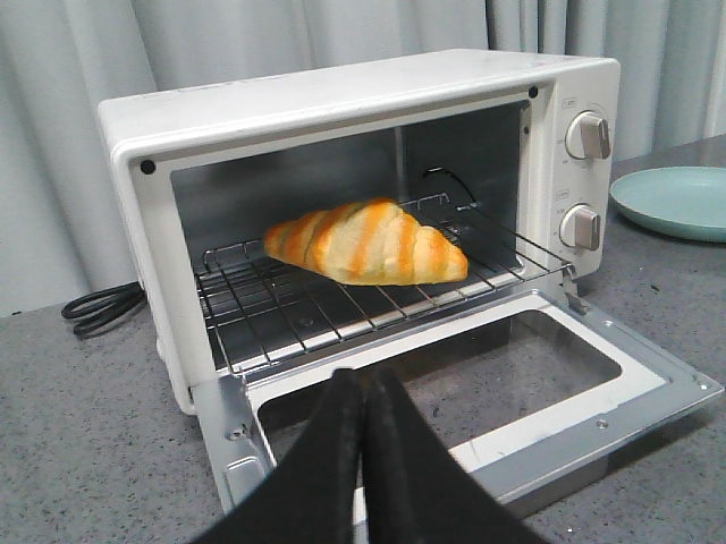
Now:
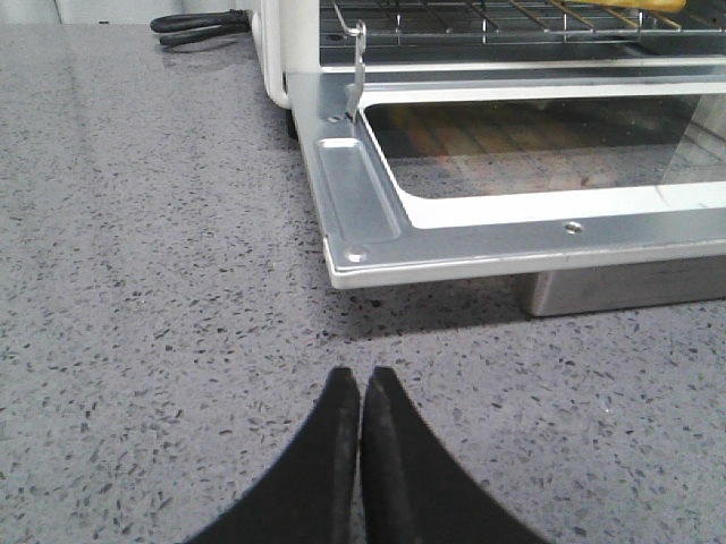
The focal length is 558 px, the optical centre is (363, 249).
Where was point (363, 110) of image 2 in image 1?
[257, 413]
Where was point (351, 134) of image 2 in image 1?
[249, 451]
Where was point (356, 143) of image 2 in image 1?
[255, 461]
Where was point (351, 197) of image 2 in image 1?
hidden
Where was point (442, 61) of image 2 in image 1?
[312, 335]
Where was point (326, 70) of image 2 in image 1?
[221, 374]
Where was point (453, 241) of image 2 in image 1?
out of view
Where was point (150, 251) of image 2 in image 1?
out of view
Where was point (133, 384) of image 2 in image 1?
out of view
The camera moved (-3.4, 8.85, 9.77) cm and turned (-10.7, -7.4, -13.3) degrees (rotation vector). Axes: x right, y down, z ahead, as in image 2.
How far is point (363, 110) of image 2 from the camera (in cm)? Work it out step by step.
Match in image 1: (257, 413)
Lens distortion: small
Corrected for the turn = (257, 413) rotated by (10.7, 7.4, 13.3) degrees = (311, 284)
Disparity in y = 284 - 110 = 174 px
Pixels from centre = 284 - 249 = 35 px
Depth = (focal length * move down - pixels from centre * move ahead) / disparity = (558 * 8.85 - 35 * 9.77) / 174 = (4938.3 - 341.95) / 174 = 4596.35 / 174 = 26.4 cm
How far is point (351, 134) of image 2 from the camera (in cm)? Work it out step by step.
Match in image 1: (249, 451)
Lens distortion: small
Corrected for the turn = (249, 451) rotated by (10.7, 7.4, 13.3) degrees = (297, 316)
Disparity in y = 316 - 134 = 182 px
Pixels from centre = 316 - 249 = 67 px
Depth = (focal length * move down - pixels from centre * move ahead) / disparity = (558 * 8.85 - 67 * 9.77) / 182 = (4938.3 - 654.59) / 182 = 4283.71 / 182 = 23.5 cm
